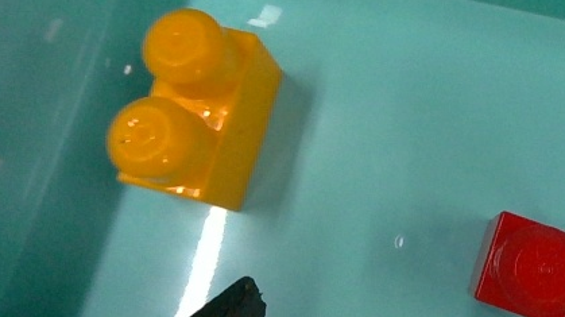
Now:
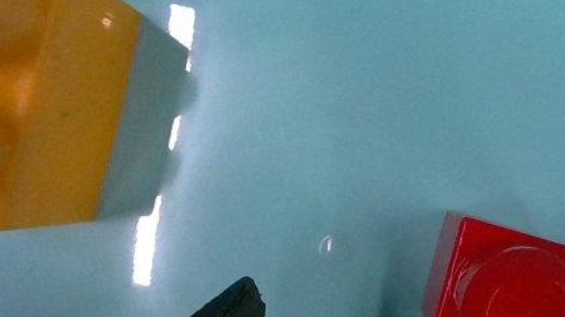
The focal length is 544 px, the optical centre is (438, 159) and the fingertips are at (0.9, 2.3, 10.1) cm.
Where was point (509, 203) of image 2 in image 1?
[535, 212]
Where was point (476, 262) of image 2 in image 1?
[509, 236]
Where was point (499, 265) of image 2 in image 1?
[524, 234]
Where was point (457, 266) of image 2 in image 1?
[496, 243]
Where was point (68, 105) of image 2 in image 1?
[242, 126]
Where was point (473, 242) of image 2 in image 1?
[507, 227]
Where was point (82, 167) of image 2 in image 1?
[242, 169]
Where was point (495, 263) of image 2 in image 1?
[522, 233]
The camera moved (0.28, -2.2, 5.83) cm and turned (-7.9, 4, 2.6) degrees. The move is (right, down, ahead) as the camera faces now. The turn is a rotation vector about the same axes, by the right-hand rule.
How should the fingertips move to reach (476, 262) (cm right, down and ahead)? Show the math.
Match in image 1: (509, 236)
Lens distortion: small
Without the rotation = (509, 236) rotated by (7.9, -4, -2.6) degrees = (472, 158)
Parallax in y = 158 - 262 = -104 px
Pixels from centre = 158 - 159 = -1 px
Depth = (focal length * move down - pixels from centre * move ahead) / parallax = (544 * (-2.2) - (-1) * 5.83) / (-104) = (-1196.8 - (-5.83)) / (-104) = -1190.97 / (-104) = 11.5 cm
Right of the camera = (x - centre x) * depth / focal length = (476 - 438) * 11.5 / 544 = 0.8 cm
Down from the camera = (y - centre y) * depth / focal length = (262 - 159) * 11.5 / 544 = 2.2 cm
From the fingertips = (right, down, depth) - fingertips = (0.8, 2.2, 11.5) - (0.9, 2.3, 10.1) = (-0.1, -0.1, 1.4) cm
Would the fingertips close on that exact spot? maybe
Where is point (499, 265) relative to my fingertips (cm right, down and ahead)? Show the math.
Match in image 1: (524, 234)
Lens distortion: small
Without the rotation = (524, 234) rotated by (7.9, -4, -2.6) degrees = (486, 155)
Parallax in y = 155 - 265 = -110 px
Pixels from centre = 155 - 159 = -4 px
Depth = (focal length * move down - pixels from centre * move ahead) / parallax = (544 * (-2.2) - (-4) * 5.83) / (-110) = (-1196.8 - (-23.32)) / (-110) = -1173.48 / (-110) = 10.7 cm
Right of the camera = (x - centre x) * depth / focal length = (499 - 438) * 10.7 / 544 = 1.2 cm
Down from the camera = (y - centre y) * depth / focal length = (265 - 159) * 10.7 / 544 = 2.1 cm
From the fingertips = (right, down, depth) - fingertips = (1.2, 2.1, 10.7) - (0.9, 2.3, 10.1) = (0.3, -0.2, 0.6) cm
Would the fingertips close on that exact spot? maybe
